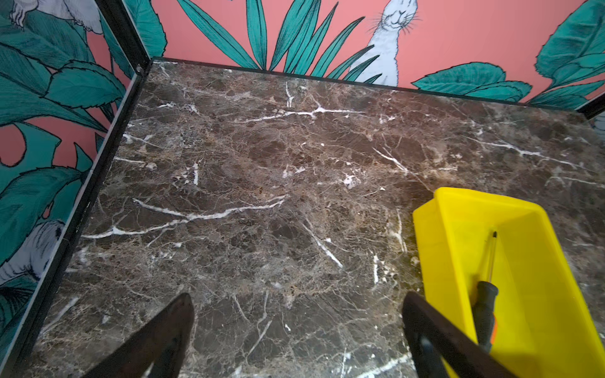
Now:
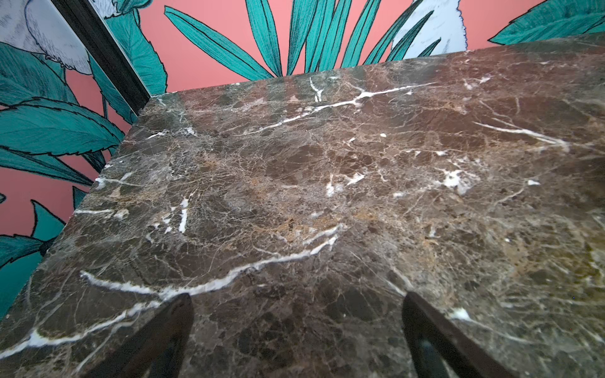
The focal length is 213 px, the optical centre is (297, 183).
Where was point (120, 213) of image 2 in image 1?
[150, 165]
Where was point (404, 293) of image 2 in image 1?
[308, 229]
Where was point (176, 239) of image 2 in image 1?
[192, 188]
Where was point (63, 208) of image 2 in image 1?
[91, 149]
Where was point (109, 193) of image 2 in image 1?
[137, 148]
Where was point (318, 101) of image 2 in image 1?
[289, 106]
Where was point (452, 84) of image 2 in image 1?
[373, 116]
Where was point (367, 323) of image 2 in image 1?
[289, 239]
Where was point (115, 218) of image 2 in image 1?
[148, 168]
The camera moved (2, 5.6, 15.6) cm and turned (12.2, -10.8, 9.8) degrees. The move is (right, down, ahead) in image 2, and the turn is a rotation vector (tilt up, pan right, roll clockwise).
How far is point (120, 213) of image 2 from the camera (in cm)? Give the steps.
Same point in image 1: (150, 165)
Lens distortion: small
Corrected for the turn = (150, 165) rotated by (-12.2, 10.8, -9.8) degrees = (204, 230)
Disparity in x = 204 − 120 = 84 px
Pixels from centre = 204 − 297 = -93 px
Depth = (focal length × move right − pixels from centre × move ahead) ÷ disparity = (213 × 2 − (-93) × 15.6) ÷ 84 = (426 − (-1450.8)) ÷ 84 = 1876.8 ÷ 84 = 22.3 cm
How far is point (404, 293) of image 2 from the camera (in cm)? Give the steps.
Same point in image 1: (308, 229)
Lens distortion: small, but non-square pixels can throw off triangulation
Estimated depth ≈ 14.9 cm
